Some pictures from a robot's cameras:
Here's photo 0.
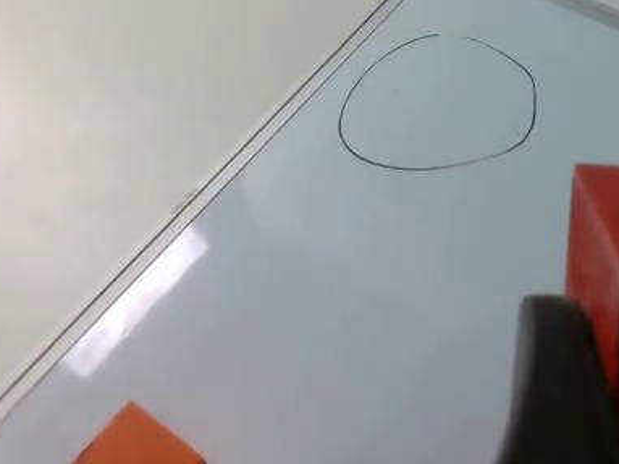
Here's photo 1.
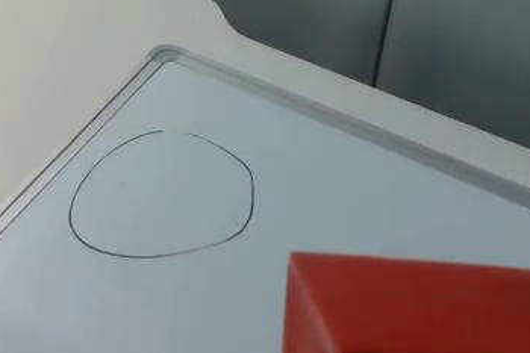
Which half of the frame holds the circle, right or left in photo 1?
Left.
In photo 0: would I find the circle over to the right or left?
Right.
